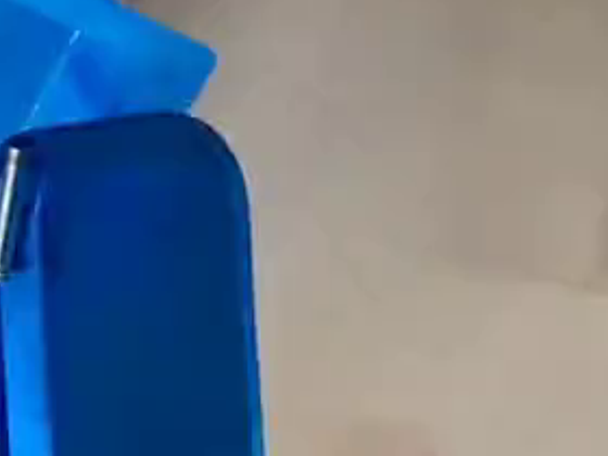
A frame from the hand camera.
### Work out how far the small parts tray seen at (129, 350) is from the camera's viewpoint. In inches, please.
6.7 inches.

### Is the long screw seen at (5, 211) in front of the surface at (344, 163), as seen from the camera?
Yep.

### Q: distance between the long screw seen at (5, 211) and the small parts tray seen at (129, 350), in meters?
0.038 meters.

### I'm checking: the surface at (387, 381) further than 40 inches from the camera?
Nope.

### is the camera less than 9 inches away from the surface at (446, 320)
Nope.

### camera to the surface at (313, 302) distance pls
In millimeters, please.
397 millimeters.

